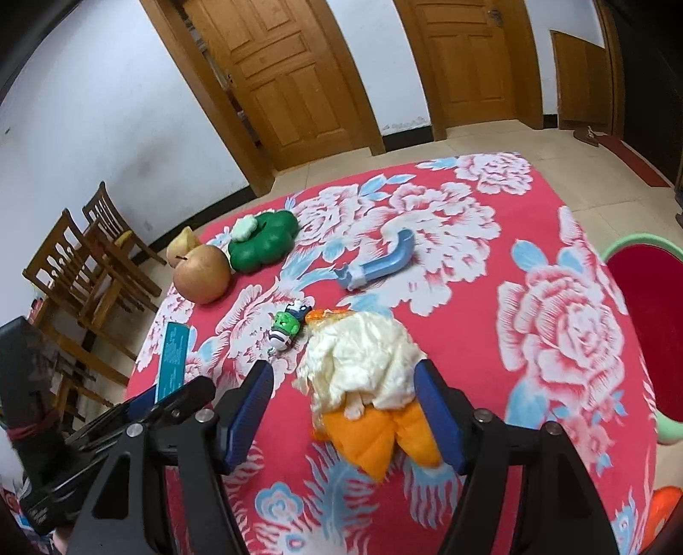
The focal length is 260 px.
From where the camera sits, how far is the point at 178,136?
129.4cm

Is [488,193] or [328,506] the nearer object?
[328,506]

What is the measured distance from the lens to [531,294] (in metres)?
0.160

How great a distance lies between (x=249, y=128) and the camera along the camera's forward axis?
1677 mm

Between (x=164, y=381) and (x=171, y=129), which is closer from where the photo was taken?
(x=164, y=381)

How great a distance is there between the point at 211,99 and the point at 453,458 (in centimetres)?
190.3

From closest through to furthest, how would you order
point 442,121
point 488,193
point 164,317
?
1. point 488,193
2. point 164,317
3. point 442,121

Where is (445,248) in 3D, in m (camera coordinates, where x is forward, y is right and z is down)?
(0.215, 0.090, -0.042)

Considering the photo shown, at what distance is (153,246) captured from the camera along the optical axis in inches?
78.97

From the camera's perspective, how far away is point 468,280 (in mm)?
187

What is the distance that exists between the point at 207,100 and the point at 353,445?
1.882 m

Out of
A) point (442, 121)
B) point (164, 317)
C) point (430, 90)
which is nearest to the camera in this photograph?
point (164, 317)

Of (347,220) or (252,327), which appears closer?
(252,327)

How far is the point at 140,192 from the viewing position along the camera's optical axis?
5.094 feet

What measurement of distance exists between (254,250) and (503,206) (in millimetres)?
272

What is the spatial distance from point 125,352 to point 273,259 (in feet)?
5.623

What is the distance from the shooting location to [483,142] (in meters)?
1.321

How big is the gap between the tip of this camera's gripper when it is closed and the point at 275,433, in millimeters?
88

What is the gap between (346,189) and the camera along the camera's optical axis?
0.332m

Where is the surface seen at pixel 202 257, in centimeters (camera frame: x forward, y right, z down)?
(25.1, -15.1, -4.3)

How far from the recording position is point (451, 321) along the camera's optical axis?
0.174 m

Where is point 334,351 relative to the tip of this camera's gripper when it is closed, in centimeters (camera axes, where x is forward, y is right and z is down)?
(-0.8, -0.5, -1.1)

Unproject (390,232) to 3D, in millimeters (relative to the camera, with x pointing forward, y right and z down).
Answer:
(251, 47, -64)

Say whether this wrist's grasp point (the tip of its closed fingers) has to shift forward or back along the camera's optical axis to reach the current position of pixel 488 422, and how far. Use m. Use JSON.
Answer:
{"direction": "back", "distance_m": 0.060}

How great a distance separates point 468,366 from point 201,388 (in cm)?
17.3

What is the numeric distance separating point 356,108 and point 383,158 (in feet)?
1.293

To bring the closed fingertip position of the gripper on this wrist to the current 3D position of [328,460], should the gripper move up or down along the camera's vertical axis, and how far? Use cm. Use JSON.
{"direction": "down", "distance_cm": 6.8}
